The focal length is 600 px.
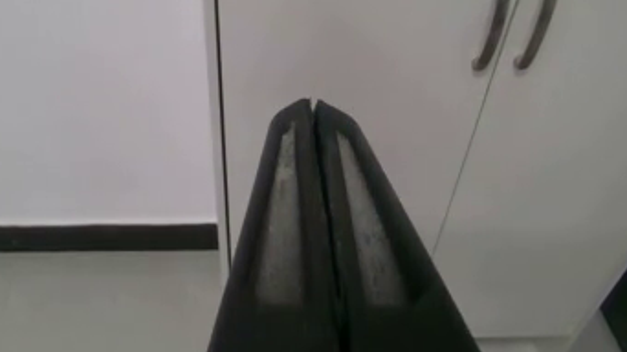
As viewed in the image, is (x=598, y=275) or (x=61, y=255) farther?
(x=61, y=255)

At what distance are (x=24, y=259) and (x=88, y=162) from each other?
26.6 cm

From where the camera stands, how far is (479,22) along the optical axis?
0.486 meters

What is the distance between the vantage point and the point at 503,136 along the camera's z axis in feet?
1.919

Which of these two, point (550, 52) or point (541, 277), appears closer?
point (550, 52)

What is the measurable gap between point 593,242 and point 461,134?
0.259 metres

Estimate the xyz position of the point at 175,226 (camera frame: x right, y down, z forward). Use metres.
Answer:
(-0.242, 0.087, 1.036)

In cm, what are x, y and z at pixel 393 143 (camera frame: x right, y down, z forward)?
(7.3, -3.1, 57.5)

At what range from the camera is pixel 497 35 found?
1.601 feet

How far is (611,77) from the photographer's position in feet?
1.783

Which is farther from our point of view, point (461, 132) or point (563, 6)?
point (461, 132)

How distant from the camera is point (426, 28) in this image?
1.585ft

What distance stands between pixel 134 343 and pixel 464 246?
0.556 meters

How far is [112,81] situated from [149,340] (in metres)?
0.426

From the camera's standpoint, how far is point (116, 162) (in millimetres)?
923

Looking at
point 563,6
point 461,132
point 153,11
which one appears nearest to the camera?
point 563,6

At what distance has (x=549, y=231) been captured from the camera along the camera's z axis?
27.69 inches

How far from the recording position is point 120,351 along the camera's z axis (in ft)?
3.126

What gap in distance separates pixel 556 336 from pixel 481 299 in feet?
0.545

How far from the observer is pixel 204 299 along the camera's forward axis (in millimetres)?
1024

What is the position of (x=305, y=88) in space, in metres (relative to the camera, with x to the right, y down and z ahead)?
(-0.008, -0.074, 0.510)

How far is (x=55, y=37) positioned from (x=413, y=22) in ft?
1.635

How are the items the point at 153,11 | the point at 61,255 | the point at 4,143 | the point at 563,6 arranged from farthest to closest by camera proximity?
1. the point at 61,255
2. the point at 4,143
3. the point at 153,11
4. the point at 563,6
